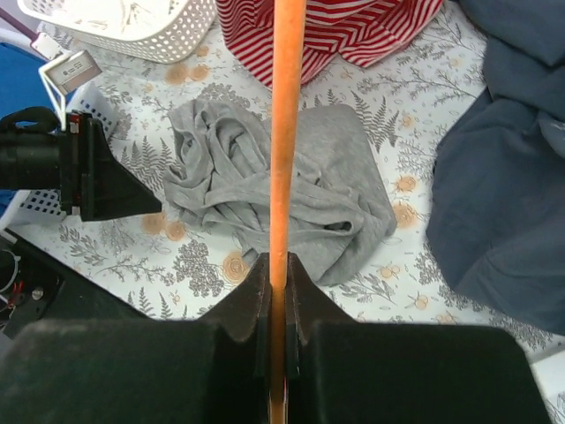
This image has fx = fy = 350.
Prompt: Which has the larger depth value, pixel (502, 20) or pixel (397, 339)? Tell me briefly.
Response: That would be pixel (502, 20).

Prompt: Which has the larger depth value, pixel (397, 83) or pixel (459, 170)? Tell me briefly.
Response: That would be pixel (397, 83).

Prompt: Which has the larger depth value, pixel (352, 325) or pixel (268, 161)? Tell me briefly.
Response: That would be pixel (268, 161).

Prompt: If I'm looking through this camera, how far away is pixel (153, 71) (cm)? Tell me briefly.
Response: I'd estimate 56.2 centimeters.

